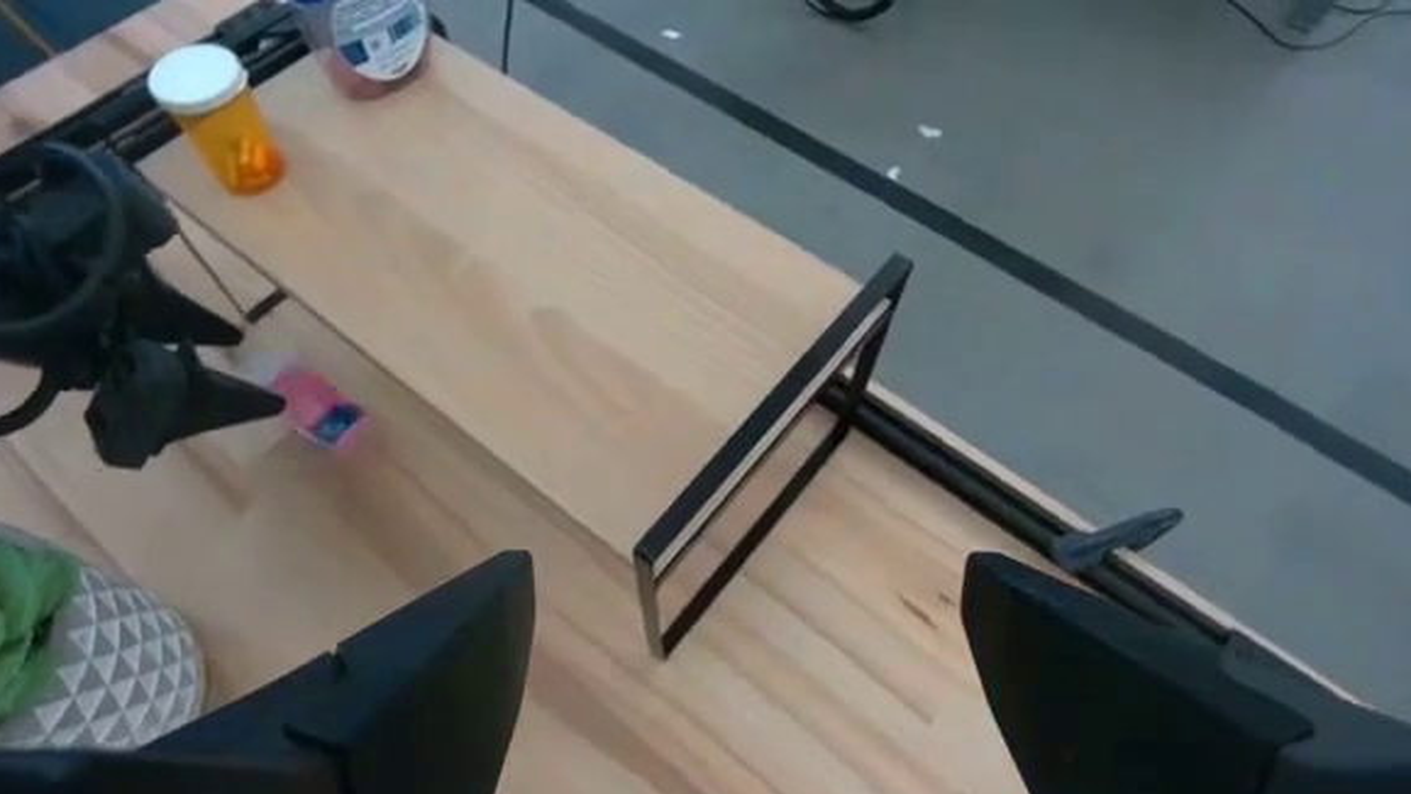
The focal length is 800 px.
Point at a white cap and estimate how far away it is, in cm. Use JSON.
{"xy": [196, 76], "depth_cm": 40.7}
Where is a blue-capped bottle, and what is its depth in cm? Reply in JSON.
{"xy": [372, 69], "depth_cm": 47.6}
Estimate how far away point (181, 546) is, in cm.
51.3
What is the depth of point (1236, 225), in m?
1.749
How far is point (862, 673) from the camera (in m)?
0.477
